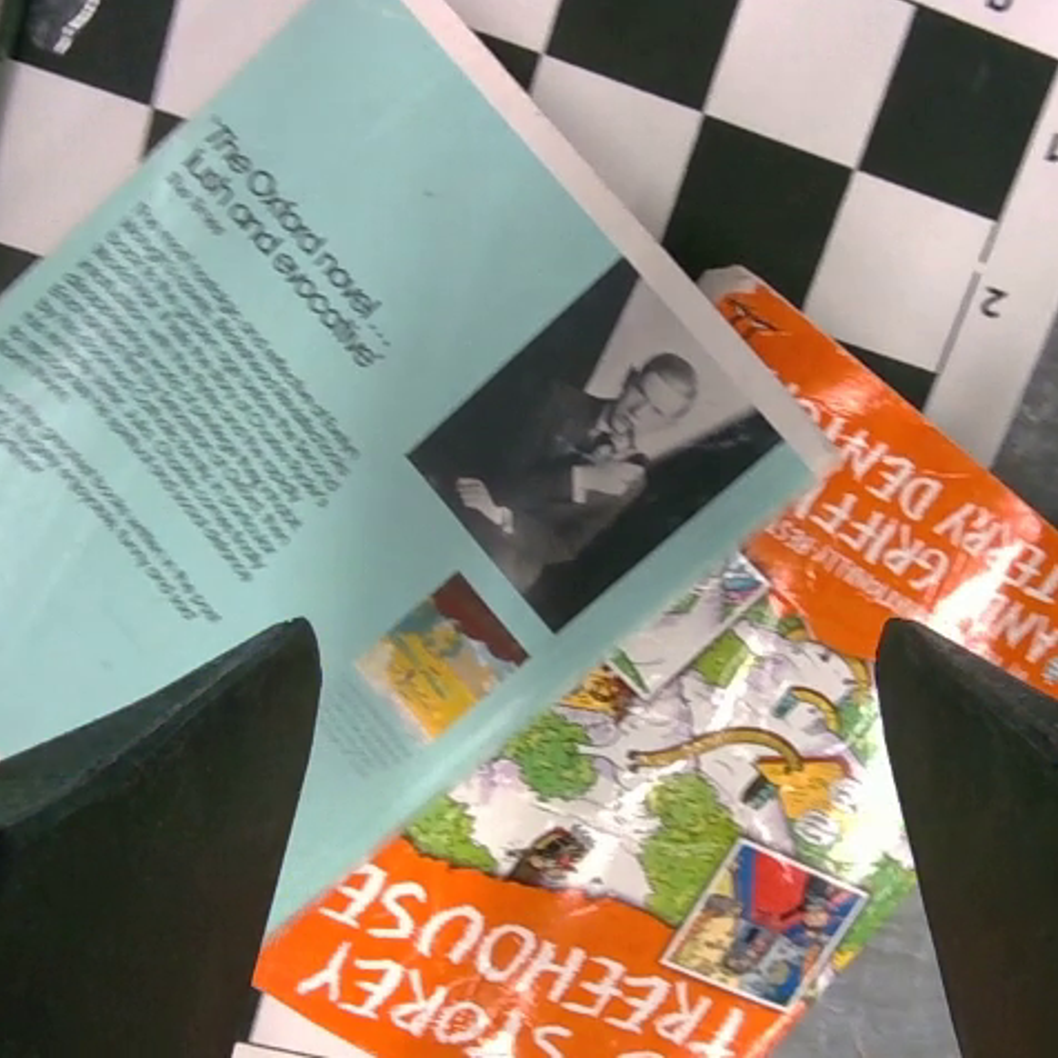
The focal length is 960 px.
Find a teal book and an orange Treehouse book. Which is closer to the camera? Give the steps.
Teal book: pixel (165, 436), depth: about 18.9 cm
Orange Treehouse book: pixel (699, 816), depth: about 22.1 cm
Compare the depths: 18.9 < 22.1
Closer: teal book
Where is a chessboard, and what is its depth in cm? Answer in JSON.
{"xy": [812, 147], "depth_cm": 21.6}
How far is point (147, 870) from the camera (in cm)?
9.3
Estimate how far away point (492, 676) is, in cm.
18.3
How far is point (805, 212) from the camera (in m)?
0.219
